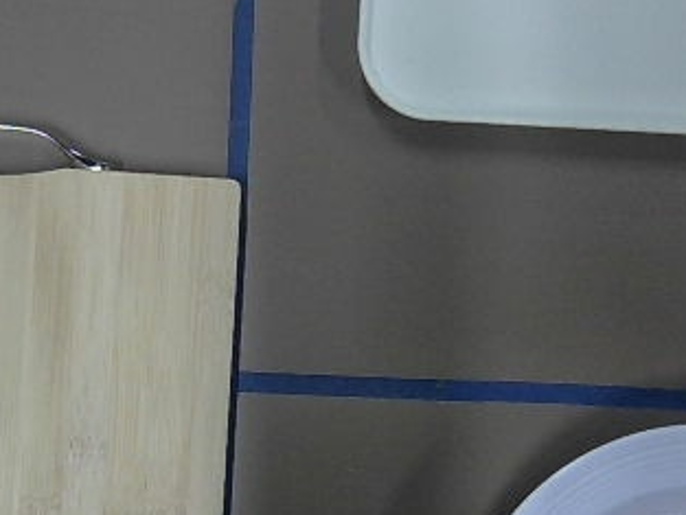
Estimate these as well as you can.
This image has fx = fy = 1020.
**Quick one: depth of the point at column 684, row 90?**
500 mm from the camera.

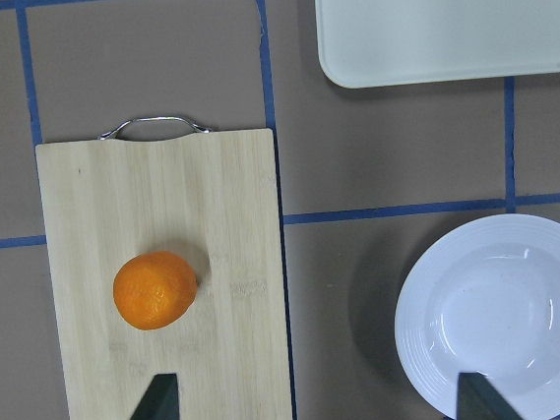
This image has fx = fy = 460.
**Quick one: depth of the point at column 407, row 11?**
451 mm from the camera.

